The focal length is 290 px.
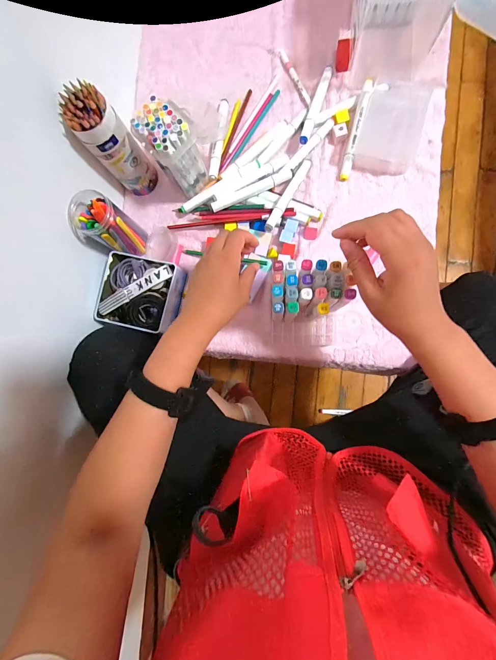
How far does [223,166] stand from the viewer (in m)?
0.514

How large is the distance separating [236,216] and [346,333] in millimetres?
275

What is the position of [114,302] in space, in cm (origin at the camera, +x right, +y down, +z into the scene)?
(-21.7, -4.4, 47.0)

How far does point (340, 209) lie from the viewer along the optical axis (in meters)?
0.498

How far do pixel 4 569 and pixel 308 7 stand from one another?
0.989 metres

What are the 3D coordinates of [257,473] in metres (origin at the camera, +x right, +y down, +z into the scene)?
(0.012, 0.172, 0.346)

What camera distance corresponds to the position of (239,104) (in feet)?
1.719

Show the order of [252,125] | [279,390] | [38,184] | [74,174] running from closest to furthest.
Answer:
[38,184]
[74,174]
[252,125]
[279,390]

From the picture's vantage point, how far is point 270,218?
47.0 cm

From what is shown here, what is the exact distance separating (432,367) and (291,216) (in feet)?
1.063

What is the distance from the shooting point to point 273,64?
20.51 inches

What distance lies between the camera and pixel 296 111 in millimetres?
508

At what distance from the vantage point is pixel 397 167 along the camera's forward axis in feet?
1.584

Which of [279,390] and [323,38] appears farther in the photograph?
[279,390]

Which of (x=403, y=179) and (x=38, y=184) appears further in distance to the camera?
(x=403, y=179)

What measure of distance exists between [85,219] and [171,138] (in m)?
0.178

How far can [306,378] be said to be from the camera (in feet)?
3.176

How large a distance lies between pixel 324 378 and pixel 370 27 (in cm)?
82.7

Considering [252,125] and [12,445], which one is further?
[252,125]

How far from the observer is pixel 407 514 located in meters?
0.301

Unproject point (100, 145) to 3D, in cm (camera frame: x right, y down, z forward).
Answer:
(-21.0, -26.2, 41.1)

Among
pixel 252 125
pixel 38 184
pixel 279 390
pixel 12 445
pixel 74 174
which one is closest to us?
pixel 12 445

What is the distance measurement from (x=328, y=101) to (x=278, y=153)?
0.411ft
